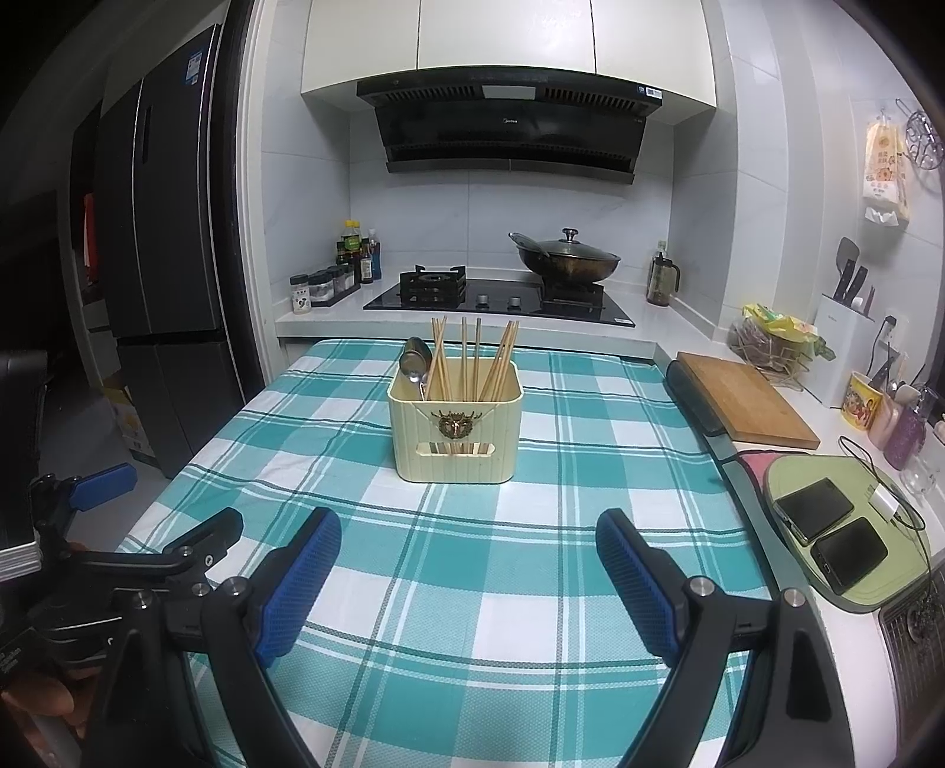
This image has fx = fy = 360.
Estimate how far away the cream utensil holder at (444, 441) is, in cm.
44.4
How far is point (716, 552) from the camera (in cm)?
35.2
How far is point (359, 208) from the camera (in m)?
1.27
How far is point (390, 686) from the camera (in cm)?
24.5
